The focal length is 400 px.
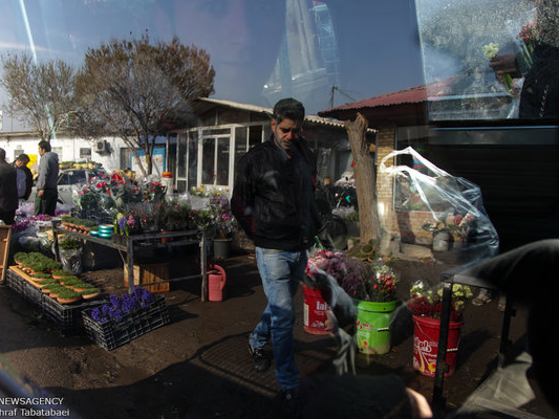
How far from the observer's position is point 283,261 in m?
2.38

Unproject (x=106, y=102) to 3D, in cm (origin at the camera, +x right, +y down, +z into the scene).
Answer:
(-145, -90, 336)

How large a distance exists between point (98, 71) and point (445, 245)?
1945 mm

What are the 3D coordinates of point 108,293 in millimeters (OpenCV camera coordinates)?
(-2096, 1034, 4915)

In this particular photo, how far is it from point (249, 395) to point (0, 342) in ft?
5.77

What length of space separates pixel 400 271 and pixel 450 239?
1.56 m

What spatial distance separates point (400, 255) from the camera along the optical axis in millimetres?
2894

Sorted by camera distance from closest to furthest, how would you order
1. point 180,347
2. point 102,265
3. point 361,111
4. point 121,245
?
1. point 361,111
2. point 180,347
3. point 121,245
4. point 102,265

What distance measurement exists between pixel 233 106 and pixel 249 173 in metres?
0.41

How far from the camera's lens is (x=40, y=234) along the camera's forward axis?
609cm

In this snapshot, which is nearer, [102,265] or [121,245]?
[121,245]

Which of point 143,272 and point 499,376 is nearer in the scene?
point 499,376

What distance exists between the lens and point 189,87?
2.19 m

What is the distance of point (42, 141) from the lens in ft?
19.0

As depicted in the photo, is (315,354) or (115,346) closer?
(315,354)

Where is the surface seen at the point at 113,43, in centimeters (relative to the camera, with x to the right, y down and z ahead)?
(-69, -69, 166)

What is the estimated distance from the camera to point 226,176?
9480 millimetres

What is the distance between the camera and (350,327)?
8.91ft

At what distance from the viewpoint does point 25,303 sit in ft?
14.2

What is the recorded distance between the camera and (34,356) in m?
3.10

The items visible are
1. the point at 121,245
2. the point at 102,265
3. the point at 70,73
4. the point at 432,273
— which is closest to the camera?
the point at 70,73

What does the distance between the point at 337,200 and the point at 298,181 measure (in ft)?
15.7

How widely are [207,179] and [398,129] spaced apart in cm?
864
